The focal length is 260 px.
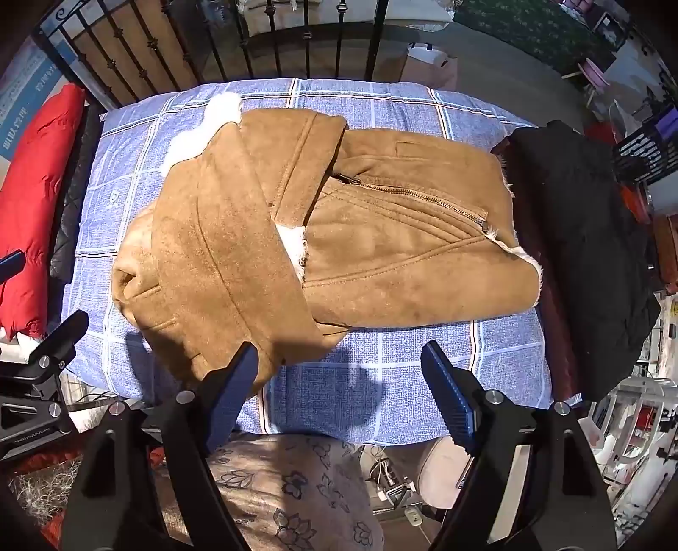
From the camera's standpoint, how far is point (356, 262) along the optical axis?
0.938 ft

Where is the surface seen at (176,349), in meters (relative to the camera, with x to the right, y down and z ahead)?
(-0.184, 0.080, 0.253)

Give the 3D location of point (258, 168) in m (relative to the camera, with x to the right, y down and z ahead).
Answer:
(-0.085, -0.118, 0.255)

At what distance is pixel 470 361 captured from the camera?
33.4cm

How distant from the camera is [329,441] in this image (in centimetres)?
33.5

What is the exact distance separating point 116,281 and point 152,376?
16.9cm

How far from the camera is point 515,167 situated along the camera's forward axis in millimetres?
338

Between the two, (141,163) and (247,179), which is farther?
(141,163)

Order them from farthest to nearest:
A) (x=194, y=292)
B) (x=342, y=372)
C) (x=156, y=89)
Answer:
(x=156, y=89) → (x=342, y=372) → (x=194, y=292)

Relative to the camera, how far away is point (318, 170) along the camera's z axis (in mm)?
268

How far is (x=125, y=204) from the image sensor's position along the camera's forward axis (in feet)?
1.24

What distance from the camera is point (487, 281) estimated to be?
0.891 feet

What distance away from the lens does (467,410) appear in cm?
7.1

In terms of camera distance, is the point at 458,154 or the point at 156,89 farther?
the point at 156,89

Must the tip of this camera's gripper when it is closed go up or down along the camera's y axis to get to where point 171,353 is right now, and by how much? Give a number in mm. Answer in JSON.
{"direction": "down", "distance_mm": 51}

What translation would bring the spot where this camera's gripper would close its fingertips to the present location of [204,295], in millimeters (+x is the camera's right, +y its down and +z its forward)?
(-127, -21, 97)

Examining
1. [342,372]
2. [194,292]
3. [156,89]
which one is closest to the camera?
[194,292]

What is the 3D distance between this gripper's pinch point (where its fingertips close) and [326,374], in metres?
0.22

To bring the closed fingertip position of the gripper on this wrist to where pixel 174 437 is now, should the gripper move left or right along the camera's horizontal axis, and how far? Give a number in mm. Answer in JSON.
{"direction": "left", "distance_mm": 50}

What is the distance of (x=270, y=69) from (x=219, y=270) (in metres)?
1.03

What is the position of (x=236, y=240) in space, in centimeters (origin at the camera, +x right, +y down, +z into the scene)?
(-9.2, -3.5, 22.4)

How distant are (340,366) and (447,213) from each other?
0.23 metres

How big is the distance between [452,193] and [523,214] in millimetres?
188

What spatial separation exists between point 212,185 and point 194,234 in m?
0.06

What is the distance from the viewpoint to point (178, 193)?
23.9cm

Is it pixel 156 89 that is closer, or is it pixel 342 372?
pixel 342 372

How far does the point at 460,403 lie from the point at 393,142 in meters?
0.34
